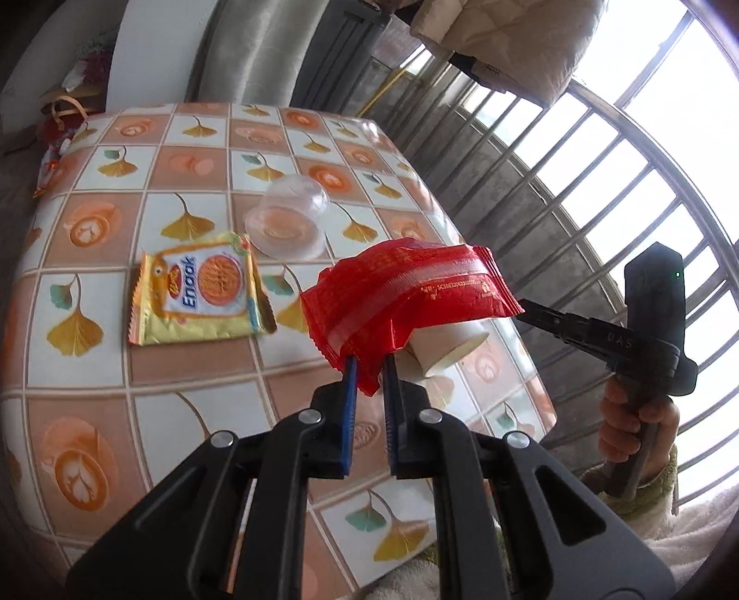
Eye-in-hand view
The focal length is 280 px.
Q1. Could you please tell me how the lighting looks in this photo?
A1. Daylit, with overexposed windows

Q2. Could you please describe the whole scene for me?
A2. A table with a checked cover showing ginkgo leaves and coffee cups holds a yellow Enaak packet, a clear plastic item and a pale cup, with a red wrapper at the tips of a black gripper. On the right, a hand holds another black gripper device. Metal railings and bright windows are behind it, with a beige garment hanging above.

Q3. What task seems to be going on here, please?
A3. Someone appears to be using hand-held grippers to pick up items from a table.

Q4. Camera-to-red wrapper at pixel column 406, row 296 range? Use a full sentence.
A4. The distance from the camera to the red wrapper at pixel column 406, row 296 is 0.116 m.

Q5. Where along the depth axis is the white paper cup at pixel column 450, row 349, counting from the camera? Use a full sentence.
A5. The picture puts the white paper cup at pixel column 450, row 349 at a depth of 0.224 m.

